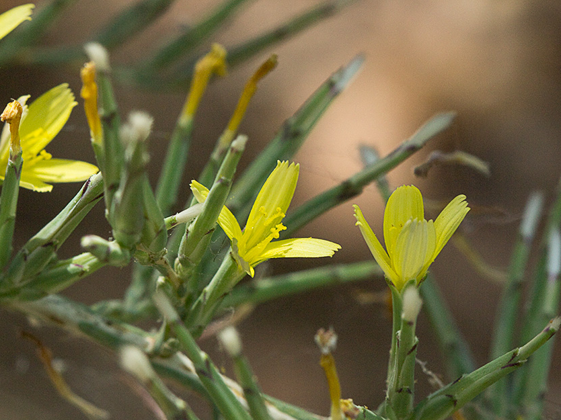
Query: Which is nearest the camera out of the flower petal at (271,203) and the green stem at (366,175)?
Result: The flower petal, it seems.
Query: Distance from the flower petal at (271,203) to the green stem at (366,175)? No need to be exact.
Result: The distance is about 3 centimeters.
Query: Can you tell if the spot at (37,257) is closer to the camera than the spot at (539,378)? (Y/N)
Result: Y.
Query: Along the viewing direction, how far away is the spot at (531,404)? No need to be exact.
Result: The camera is 12 centimeters from the spot at (531,404).
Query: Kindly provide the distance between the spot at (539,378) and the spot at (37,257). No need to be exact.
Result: approx 7 centimeters
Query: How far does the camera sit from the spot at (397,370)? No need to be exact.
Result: Estimated at 9 centimeters.
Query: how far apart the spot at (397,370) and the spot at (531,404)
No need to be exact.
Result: Roughly 4 centimeters.
